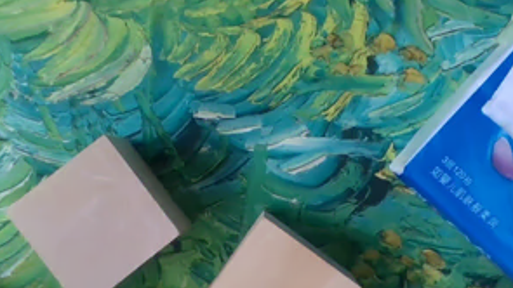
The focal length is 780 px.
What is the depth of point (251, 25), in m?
0.425
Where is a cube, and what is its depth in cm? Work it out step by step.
Position in the image: (98, 217)
Endpoints: (59, 168), (137, 268)
Size in the image = √((137 - 59)² + (268 - 168)²) = 127 px
Actual size ≈ 5.9 cm
Distance from the camera = focal length × actual size / size in the image = 780 × 5.9 / 127 = 36.2 cm
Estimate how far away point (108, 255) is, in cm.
36.6
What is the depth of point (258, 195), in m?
0.423
